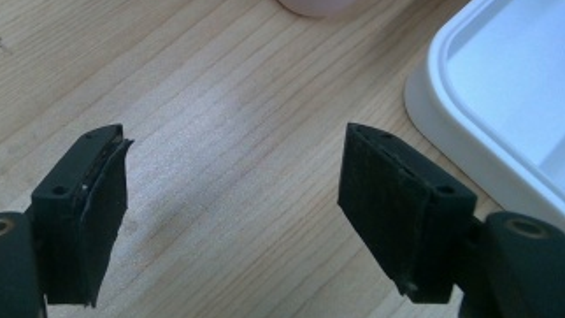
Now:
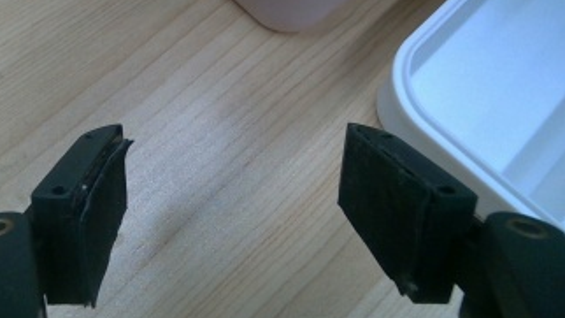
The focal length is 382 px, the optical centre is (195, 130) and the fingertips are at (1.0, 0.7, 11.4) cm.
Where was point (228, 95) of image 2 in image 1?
[250, 81]
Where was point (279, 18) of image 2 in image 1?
[305, 2]
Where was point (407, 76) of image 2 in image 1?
[444, 64]
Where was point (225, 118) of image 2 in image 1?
[246, 104]
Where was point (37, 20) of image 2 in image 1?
out of view
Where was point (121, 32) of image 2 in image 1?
[139, 11]
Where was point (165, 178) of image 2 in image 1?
[182, 164]
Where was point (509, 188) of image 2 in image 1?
[544, 181]
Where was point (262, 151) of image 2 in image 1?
[284, 140]
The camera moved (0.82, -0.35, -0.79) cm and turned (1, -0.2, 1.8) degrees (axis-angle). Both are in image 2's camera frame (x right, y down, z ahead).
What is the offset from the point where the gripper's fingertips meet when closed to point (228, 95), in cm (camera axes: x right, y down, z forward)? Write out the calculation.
Match in image 1: (250, 81)
Lens distortion: small
Without the rotation = (250, 81) rotated by (-1, 0.2, -1.8) degrees = (250, 86)
Disparity in x = 250 - 228 = 22 px
Pixels from centre = 250 - 195 = 55 px
Depth = (focal length * move right - pixels from centre * move ahead) / disparity = (382 * 0.82 - 55 * (-0.79)) / 22 = (313.24 - (-43.45)) / 22 = 356.69 / 22 = 16.2 cm
Right of the camera = (x - centre x) * depth / focal length = (228 - 195) * 16.2 / 382 = 1.4 cm
Down from the camera = (y - centre y) * depth / focal length = (95 - 130) * 16.2 / 382 = -1.5 cm
Offset = (right, down, depth) - fingertips = (1.4, -1.5, 16.2) - (1.0, 0.7, 11.4) = (0.4, -2.2, 4.8) cm
Between the fingers? no
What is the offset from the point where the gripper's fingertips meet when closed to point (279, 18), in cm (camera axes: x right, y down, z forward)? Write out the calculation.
Match in image 1: (305, 2)
Lens distortion: small
Without the rotation = (305, 2) rotated by (-1, 0.2, -1.8) degrees = (302, 6)
Disparity in x = 302 - 279 = 23 px
Pixels from centre = 302 - 195 = 107 px
Depth = (focal length * move right - pixels from centre * move ahead) / disparity = (382 * 0.82 - 107 * (-0.79)) / 23 = (313.24 - (-84.53)) / 23 = 397.77 / 23 = 17.3 cm
Right of the camera = (x - centre x) * depth / focal length = (279 - 195) * 17.3 / 382 = 3.8 cm
Down from the camera = (y - centre y) * depth / focal length = (18 - 130) * 17.3 / 382 = -5.1 cm
Offset = (right, down, depth) - fingertips = (3.8, -5.1, 17.3) - (1.0, 0.7, 11.4) = (2.8, -5.8, 5.9) cm
Between the fingers? no
